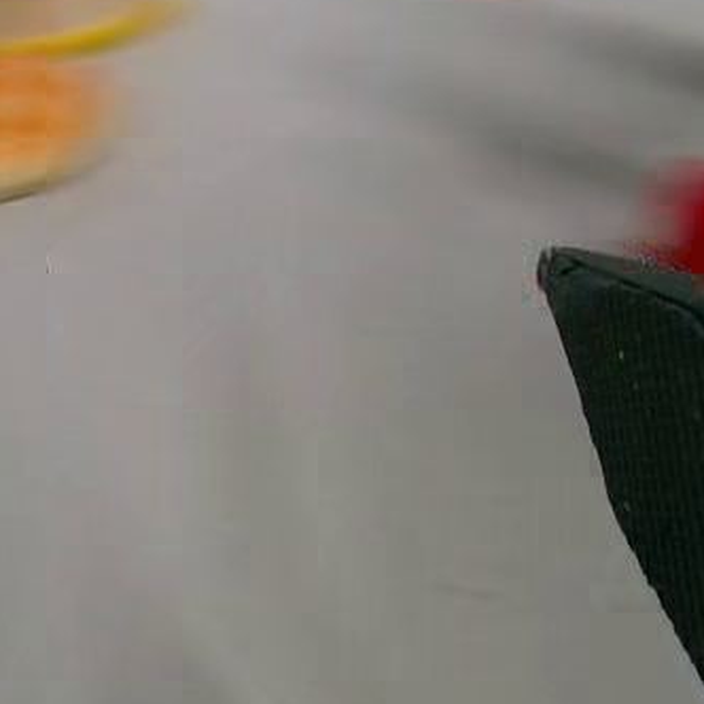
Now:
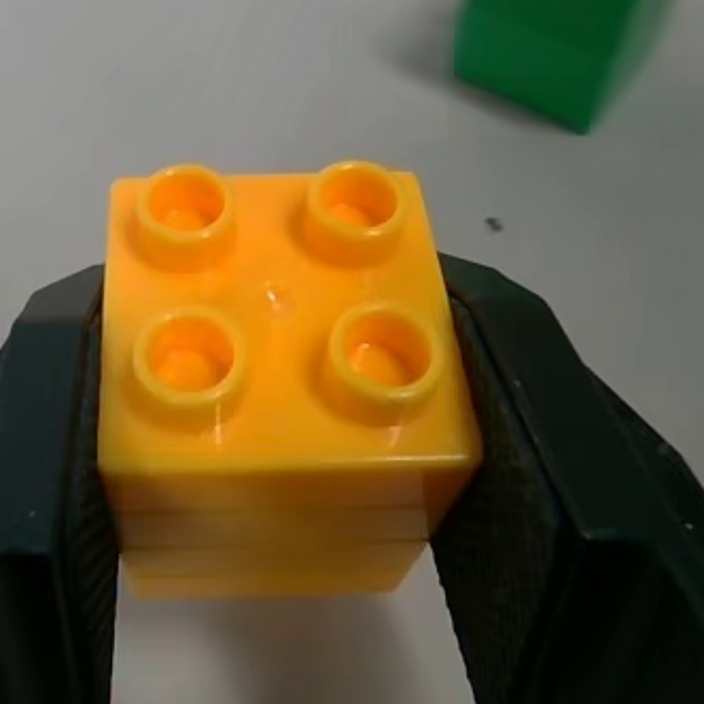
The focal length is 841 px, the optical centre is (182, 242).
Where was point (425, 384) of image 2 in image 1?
out of view
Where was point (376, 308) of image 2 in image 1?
out of view
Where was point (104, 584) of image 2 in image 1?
on the gripper
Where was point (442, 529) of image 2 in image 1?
on the gripper
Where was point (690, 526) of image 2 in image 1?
on the gripper
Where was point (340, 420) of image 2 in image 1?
out of view
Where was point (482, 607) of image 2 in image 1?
on the gripper
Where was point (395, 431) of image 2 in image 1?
out of view
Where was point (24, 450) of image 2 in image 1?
on the gripper
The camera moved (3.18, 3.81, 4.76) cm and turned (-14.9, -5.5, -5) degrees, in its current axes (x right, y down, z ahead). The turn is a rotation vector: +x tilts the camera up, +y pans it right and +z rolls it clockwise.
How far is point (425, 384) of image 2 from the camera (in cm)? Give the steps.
Match in image 1: out of view, so can't triangulate
Depth by eye ≈ 6.8 cm
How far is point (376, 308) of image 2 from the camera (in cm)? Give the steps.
Match in image 1: out of view, so can't triangulate
Depth by eye ≈ 7.2 cm
